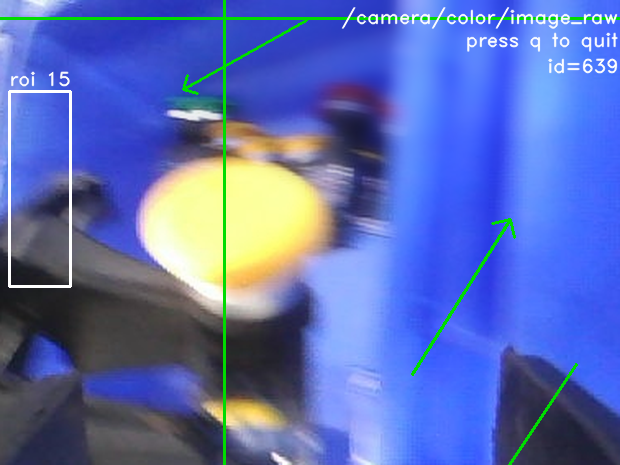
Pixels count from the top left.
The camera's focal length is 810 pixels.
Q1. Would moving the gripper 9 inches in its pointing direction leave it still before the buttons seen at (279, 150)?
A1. yes

